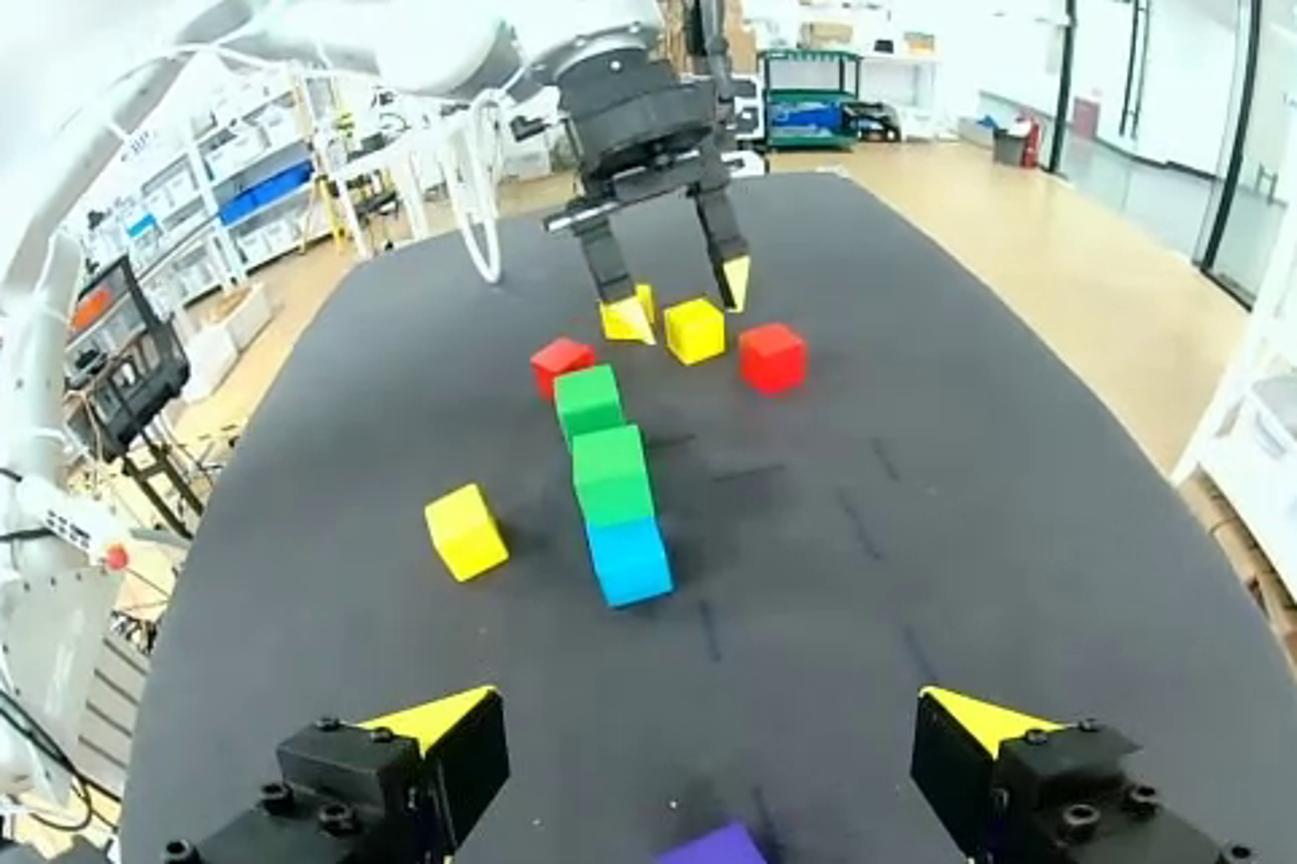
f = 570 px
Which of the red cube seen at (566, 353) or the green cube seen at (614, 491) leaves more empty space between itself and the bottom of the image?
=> the red cube
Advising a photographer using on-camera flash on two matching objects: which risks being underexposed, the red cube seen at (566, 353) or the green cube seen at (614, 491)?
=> the red cube
